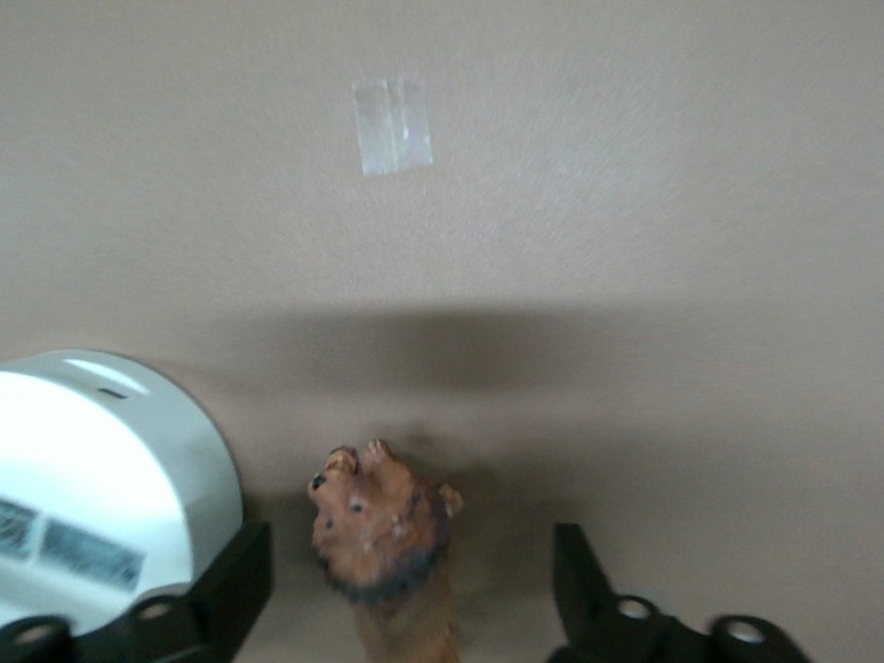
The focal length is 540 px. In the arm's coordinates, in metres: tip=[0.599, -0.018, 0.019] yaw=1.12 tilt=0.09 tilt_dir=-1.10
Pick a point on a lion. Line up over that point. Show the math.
Lion: pixel (384, 547)
Spot straight below the gripper: (412, 539)
Offset right in the image ≈ -0.002 m
Offset up in the image ≈ 0.017 m
Image right, in the arm's axes = (cos(yaw), sin(yaw)) = (cos(1.12), sin(1.12)) = (0.436, 0.900)
Image up, in the arm's axes = (-sin(yaw), cos(yaw)) = (-0.900, 0.436)
Move = offset right × image right + offset up × image up = -0.002 × (0.436, 0.900) + 0.017 × (-0.900, 0.436) = (-0.016, 0.006) m
Target = tip + move = (0.599, -0.018) + (-0.016, 0.006) = (0.583, -0.012) m
Distance to move = √((-0.016)² + 0.006²) = 0.017 m
Lined up before the move (within 0.02 m)? 0.017 < 0.02, so yes
